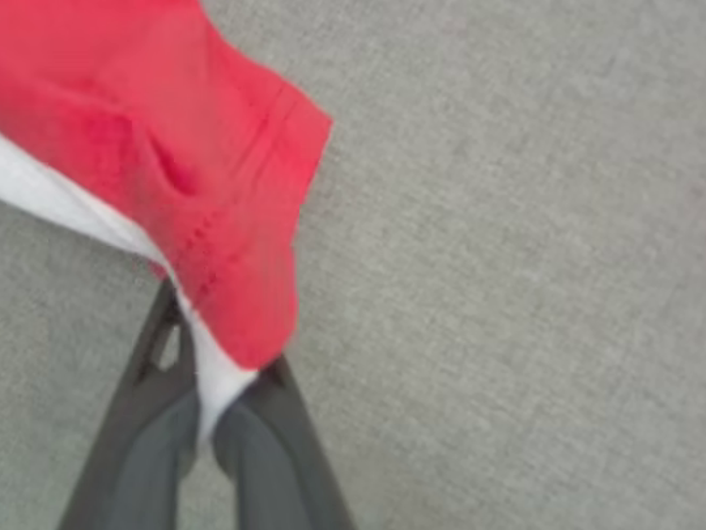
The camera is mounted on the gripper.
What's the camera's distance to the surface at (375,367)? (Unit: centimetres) 20.2
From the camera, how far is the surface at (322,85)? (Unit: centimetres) 21.1
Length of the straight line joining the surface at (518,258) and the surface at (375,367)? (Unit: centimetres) 5.7
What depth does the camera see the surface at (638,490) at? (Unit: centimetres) 21.4
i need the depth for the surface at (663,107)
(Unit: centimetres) 23.9
